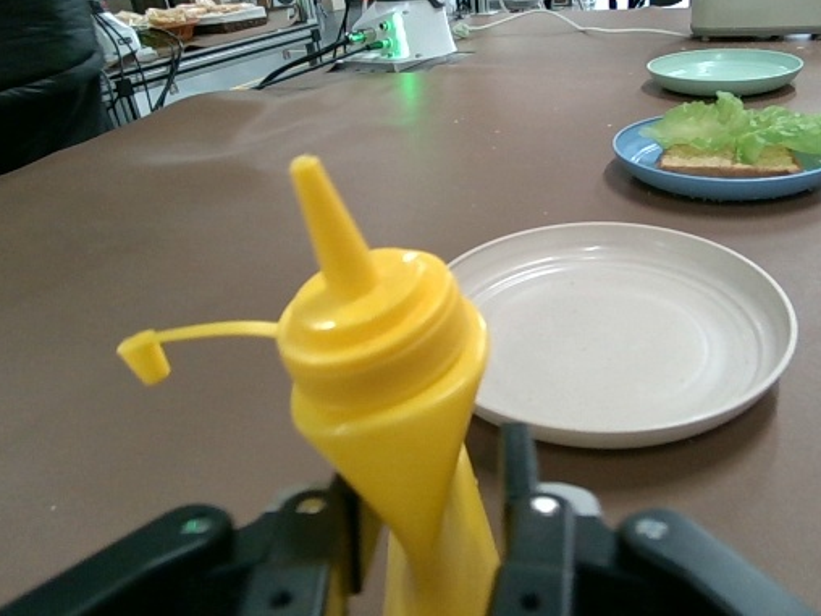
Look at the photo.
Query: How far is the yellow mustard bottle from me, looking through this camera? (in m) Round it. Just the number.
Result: 0.11
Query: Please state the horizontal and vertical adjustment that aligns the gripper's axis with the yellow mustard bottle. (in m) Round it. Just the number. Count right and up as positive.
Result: (-0.01, 0.05)
